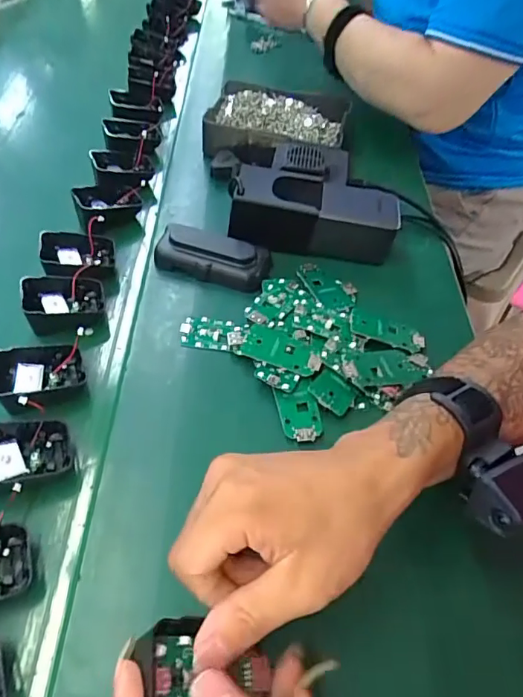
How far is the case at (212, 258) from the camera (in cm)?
46.8
